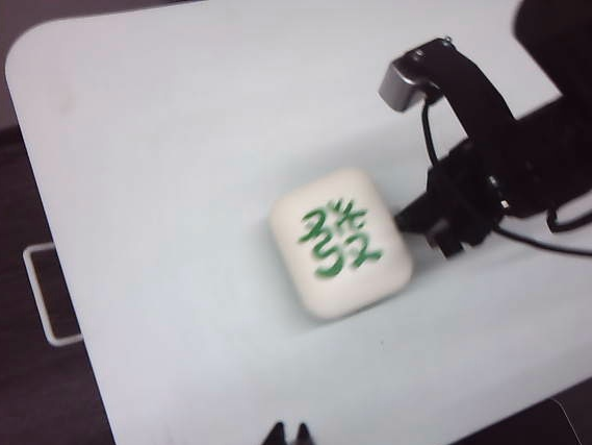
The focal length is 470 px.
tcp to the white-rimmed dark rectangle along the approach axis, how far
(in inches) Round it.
To be level with the white-rimmed dark rectangle, the gripper must still advance 10 inches.
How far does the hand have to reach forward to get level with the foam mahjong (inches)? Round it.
The gripper's remaining advance to be level with the foam mahjong is 9 inches.
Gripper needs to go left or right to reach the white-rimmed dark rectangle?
The lateral correction needed for the white-rimmed dark rectangle is to the left.
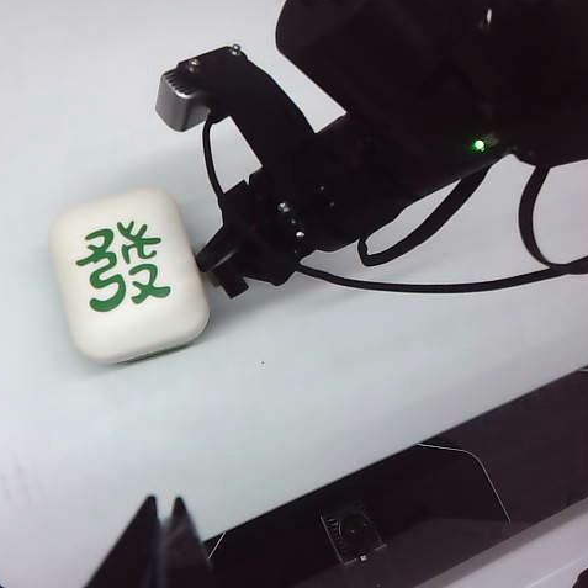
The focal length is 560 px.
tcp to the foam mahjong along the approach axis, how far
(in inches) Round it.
To be level with the foam mahjong, the gripper must still advance 9 inches.
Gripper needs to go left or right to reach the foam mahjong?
The lateral correction needed for the foam mahjong is to the left.
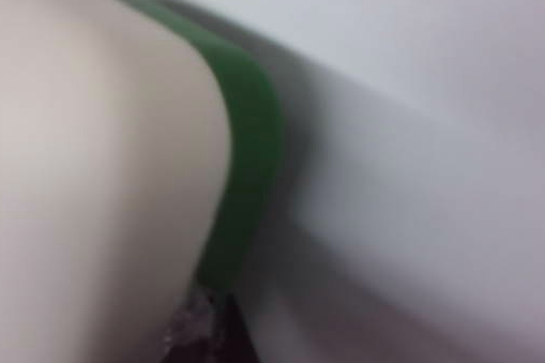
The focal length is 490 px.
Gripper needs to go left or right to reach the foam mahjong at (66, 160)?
The lateral correction needed for the foam mahjong at (66, 160) is to the left.
